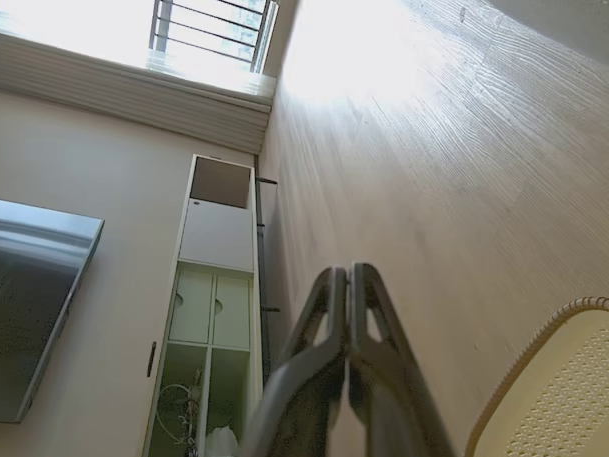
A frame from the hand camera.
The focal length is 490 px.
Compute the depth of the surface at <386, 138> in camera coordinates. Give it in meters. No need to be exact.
1.3 m

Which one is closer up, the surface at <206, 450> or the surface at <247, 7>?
the surface at <206, 450>

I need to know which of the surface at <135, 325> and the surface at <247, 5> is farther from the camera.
the surface at <247, 5>

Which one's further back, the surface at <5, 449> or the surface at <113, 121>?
the surface at <113, 121>

